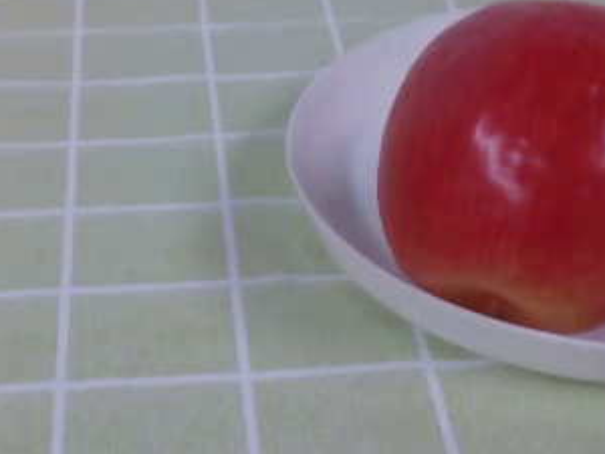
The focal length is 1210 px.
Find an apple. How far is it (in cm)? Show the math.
Position in the image: (547, 168)
Endpoints: (501, 319), (598, 5)
Size in the image = sqrt((598 - 501)**2 + (319 - 5)**2) = 329 px
True size ~ 7.7 cm
Depth = focal length * true size / size in the image = 1210 * 7.7 / 329 = 28.3 cm
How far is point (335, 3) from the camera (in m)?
0.478
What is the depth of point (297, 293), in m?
0.343
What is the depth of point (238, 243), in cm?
36.1
